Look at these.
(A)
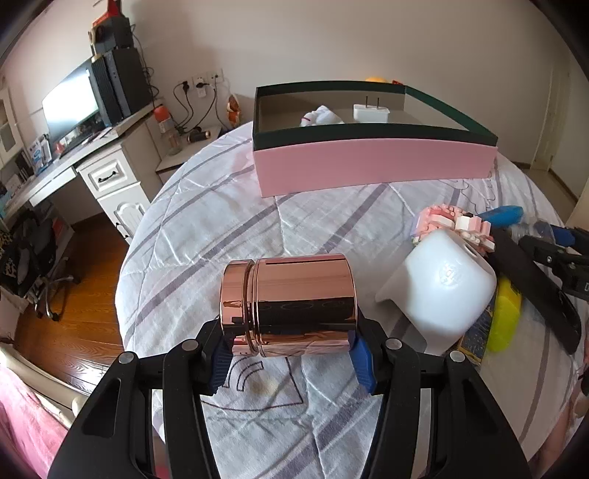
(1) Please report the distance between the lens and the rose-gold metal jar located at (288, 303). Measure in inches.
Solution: 3.3 inches
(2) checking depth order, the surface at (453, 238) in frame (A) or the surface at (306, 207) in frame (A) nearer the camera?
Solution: the surface at (453, 238) in frame (A)
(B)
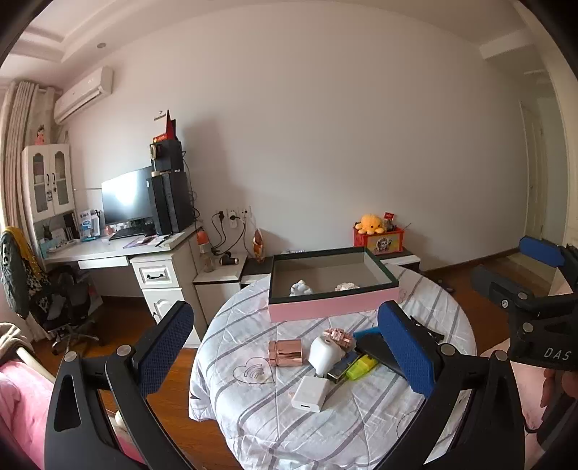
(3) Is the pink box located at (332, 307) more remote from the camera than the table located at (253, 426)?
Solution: yes
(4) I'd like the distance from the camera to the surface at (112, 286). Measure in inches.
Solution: 67.5 inches
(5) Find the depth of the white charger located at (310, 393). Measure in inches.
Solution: 9.5 inches
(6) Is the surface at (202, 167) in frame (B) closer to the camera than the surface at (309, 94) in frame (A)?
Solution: no
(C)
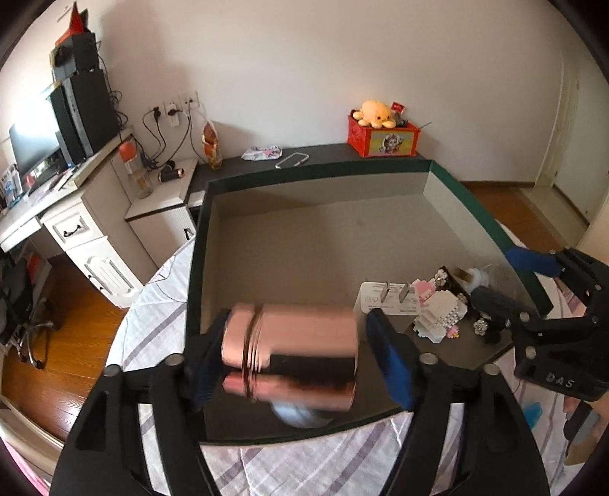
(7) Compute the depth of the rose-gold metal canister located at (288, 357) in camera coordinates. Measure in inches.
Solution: 3.3 inches
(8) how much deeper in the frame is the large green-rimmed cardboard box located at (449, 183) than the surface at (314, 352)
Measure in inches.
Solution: 5.7 inches
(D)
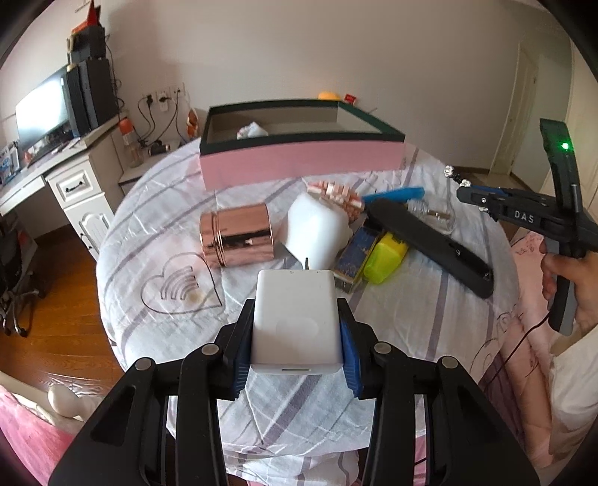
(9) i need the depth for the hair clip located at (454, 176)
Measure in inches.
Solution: 8.4 inches
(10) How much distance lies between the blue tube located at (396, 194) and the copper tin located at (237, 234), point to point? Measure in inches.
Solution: 7.0 inches
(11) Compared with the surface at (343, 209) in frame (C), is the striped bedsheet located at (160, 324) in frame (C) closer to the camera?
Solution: yes
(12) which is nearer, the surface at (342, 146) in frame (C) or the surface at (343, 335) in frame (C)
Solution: the surface at (343, 335) in frame (C)
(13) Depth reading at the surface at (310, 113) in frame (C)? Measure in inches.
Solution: 39.7 inches
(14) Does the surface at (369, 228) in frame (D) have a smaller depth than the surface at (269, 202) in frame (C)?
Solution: yes
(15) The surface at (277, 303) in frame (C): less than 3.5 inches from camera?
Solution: no
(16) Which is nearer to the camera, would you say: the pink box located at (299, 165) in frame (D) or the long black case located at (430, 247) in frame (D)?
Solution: the long black case
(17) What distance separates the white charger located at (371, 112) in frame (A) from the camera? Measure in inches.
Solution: 7.8 inches
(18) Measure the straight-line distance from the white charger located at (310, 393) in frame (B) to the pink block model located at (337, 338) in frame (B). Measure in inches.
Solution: 4.0 inches
